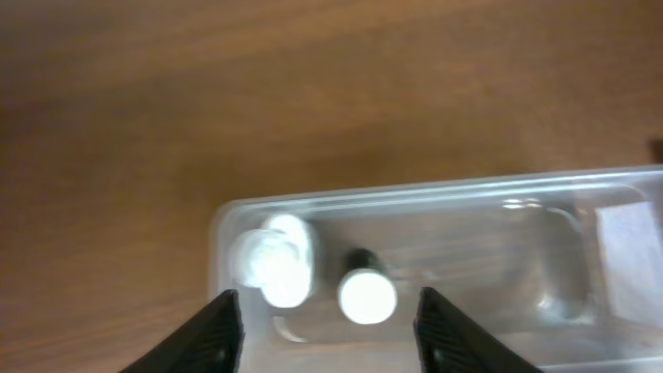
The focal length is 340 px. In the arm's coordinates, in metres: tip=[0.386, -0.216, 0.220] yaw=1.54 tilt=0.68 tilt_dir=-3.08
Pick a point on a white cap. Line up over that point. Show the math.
White cap: at (367, 290)
Where the gripper would land: (342, 284)
Gap right in the image ≈ 0.014 m
Gap up in the image ≈ -0.003 m
Image right, in the arm's axes = (cos(yaw), sin(yaw)) = (cos(1.54), sin(1.54)) = (0.031, 1.000)
Image up, in the arm's axes = (-sin(yaw), cos(yaw)) = (-1.000, 0.031)
Move = gap right × image right + gap up × image up = 0.014 × (0.031, 1.000) + (-0.003) × (-1.000, 0.031) = (0.003, 0.014) m
Target = tip + move = (0.386, -0.216) + (0.003, 0.014) = (0.389, -0.202) m
Length of the move = √(0.003² + 0.014²) = 0.014 m
Lined up before the move (within 0.02 m)? 0.014 < 0.02, so yes
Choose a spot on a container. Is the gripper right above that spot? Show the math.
Container: at (532, 247)
Where the gripper would land: (342, 284)
Gap right in the image ≈ 0.171 m
Gap up in the image ≈ 0.029 m
Image right, in the arm's axes = (cos(yaw), sin(yaw)) = (cos(1.54), sin(1.54)) = (0.031, 1.000)
Image up, in the arm's axes = (-sin(yaw), cos(yaw)) = (-1.000, 0.031)
Move = gap right × image right + gap up × image up = 0.171 × (0.031, 1.000) + 0.029 × (-1.000, 0.031) = (-0.024, 0.172) m
Target = tip + move = (0.386, -0.216) + (-0.024, 0.172) = (0.362, -0.044) m
Length of the move = √((-0.024)² + 0.172²) = 0.174 m
Lined up (within 0.02 m)? 0.174 ≥ 0.02, so no
